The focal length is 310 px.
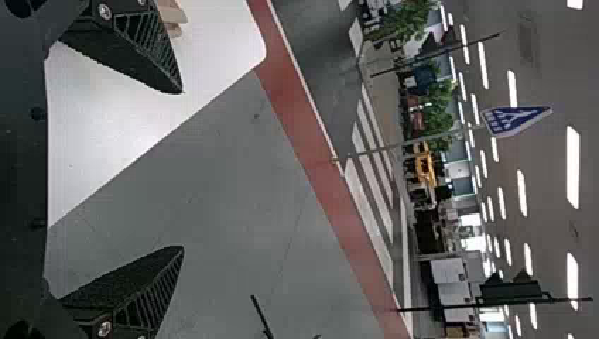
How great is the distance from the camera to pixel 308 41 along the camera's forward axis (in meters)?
3.790

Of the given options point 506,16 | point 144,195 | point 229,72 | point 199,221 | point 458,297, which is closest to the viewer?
point 229,72

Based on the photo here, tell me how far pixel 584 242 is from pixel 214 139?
524.5 centimetres

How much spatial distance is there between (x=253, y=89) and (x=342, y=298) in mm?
2056

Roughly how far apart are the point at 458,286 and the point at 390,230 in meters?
3.570

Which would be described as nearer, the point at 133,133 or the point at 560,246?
the point at 133,133

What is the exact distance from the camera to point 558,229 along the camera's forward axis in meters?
5.123

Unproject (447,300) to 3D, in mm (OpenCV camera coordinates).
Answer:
(3557, 3284, 7575)

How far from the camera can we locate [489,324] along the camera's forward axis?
7661 mm

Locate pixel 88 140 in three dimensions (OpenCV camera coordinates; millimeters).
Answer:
(-192, -25, 270)

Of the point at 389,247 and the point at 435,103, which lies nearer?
the point at 389,247

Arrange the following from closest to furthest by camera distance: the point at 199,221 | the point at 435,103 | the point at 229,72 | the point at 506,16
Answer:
the point at 229,72
the point at 199,221
the point at 506,16
the point at 435,103

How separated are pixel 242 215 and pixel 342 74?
3.771m

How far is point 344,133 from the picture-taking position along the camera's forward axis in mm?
4250

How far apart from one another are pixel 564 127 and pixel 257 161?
4.263 meters

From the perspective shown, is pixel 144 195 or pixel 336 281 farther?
pixel 336 281

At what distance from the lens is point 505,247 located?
8649 mm

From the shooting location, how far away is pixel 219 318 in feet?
4.849

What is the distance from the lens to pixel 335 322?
8.611 feet

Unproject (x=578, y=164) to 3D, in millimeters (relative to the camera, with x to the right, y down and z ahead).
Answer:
(3455, -46, 3828)

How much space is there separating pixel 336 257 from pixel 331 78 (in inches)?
98.25

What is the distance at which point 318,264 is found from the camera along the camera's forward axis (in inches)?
102.85

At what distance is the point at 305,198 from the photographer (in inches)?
105.62
